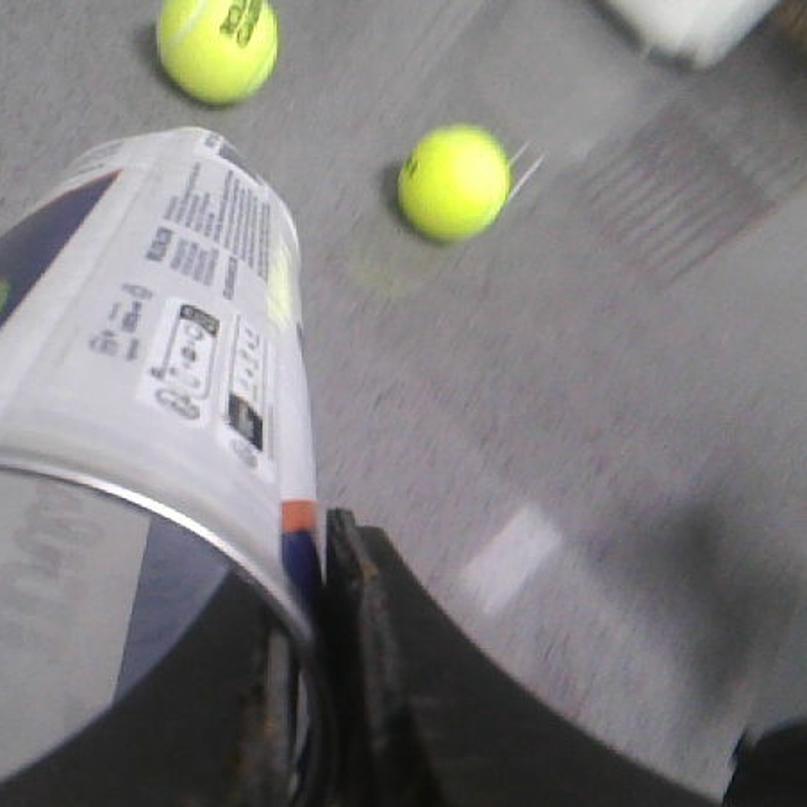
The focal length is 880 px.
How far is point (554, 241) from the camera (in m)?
0.595
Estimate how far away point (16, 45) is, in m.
0.431
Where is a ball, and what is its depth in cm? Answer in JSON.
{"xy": [218, 45], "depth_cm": 44.6}
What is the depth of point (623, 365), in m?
0.560
